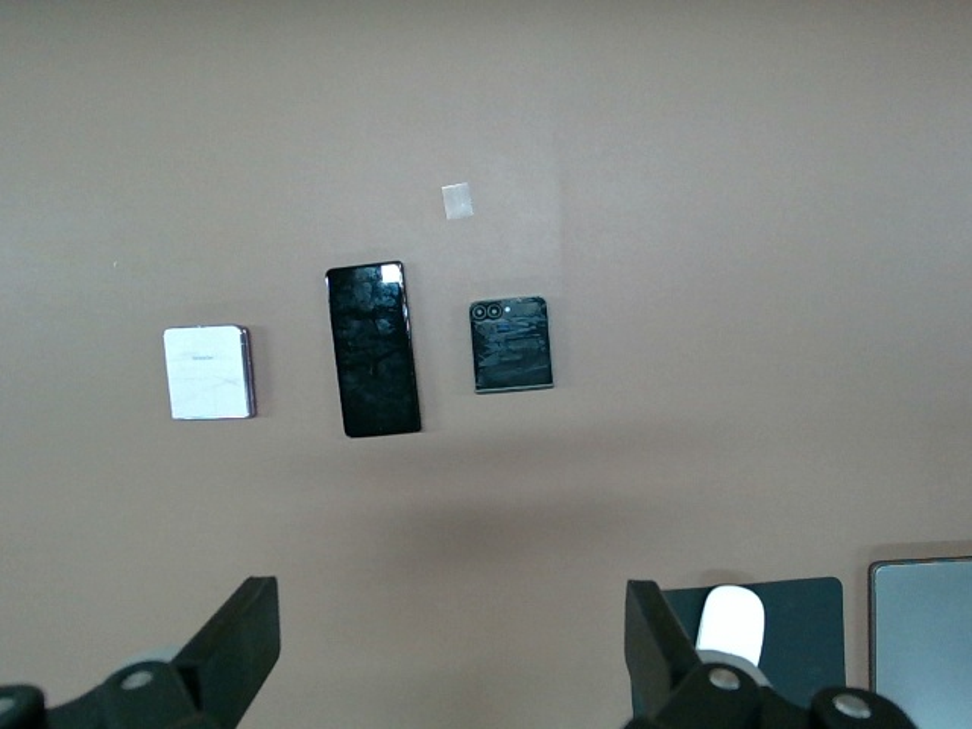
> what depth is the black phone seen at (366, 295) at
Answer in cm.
53.1 centimeters
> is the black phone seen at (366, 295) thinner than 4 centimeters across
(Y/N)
N
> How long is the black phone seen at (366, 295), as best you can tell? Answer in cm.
15.6 centimeters
